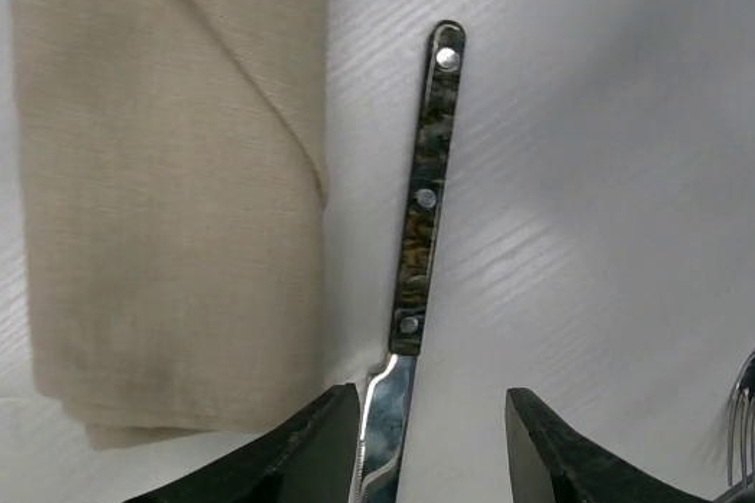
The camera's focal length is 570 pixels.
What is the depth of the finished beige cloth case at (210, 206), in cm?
17.4
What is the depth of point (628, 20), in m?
0.20
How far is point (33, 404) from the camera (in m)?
0.20
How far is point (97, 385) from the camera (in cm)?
17.6
